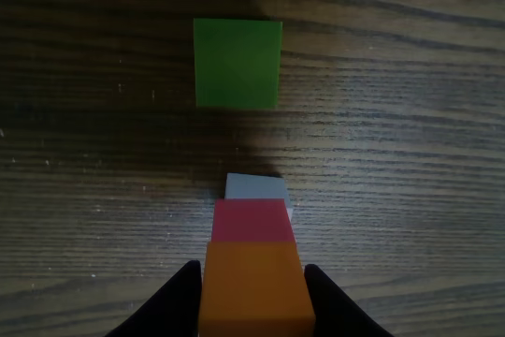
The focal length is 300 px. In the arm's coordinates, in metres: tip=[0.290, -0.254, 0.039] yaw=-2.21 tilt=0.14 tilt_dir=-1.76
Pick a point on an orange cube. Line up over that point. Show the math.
Orange cube: at (255, 300)
Where the gripper would land: (242, 203)
Gap right in the picture ~ 0.000 m
Gap up in the picture ~ 0.015 m, ignoring height (the point only appears below the landing spot because of the viewpoint)
Picture right, in the arm's axes = (cos(yaw), sin(yaw)) = (cos(-2.21), sin(-2.21)) = (-0.597, -0.803)
Picture up, in the arm's axes = (-sin(yaw), cos(yaw)) = (0.803, -0.597)
Move = gap right * picture right + gap up * picture up = 0.000 * (-0.597, -0.803) + 0.015 * (0.803, -0.597) = (0.012, -0.009) m
Goal = tip + move = (0.290, -0.254) + (0.012, -0.009) = (0.302, -0.263) m
Distance to move = sqrt(0.012**2 + (-0.009)**2) = 0.015 m
Lined up to begin with (within 0.02 m)? 0.015 < 0.02, so yes
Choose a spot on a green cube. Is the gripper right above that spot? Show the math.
Green cube: at (237, 43)
Where the gripper would land: (242, 203)
Gap right in the picture ~ -0.002 m
Gap up in the picture ~ 0.070 m
Picture right, in the arm's axes = (cos(yaw), sin(yaw)) = (cos(-2.21), sin(-2.21)) = (-0.597, -0.803)
Picture up, in the arm's axes = (-sin(yaw), cos(yaw)) = (0.803, -0.597)
Move = gap right * picture right + gap up * picture up = -0.002 * (-0.597, -0.803) + 0.070 * (0.803, -0.597) = (0.057, -0.040) m
Goal = tip + move = (0.290, -0.254) + (0.057, -0.040) = (0.347, -0.294) m
Distance to move = sqrt(0.057**2 + (-0.040)**2) = 0.070 m
Lined up (within 0.02 m)? 0.070 >= 0.02, so no
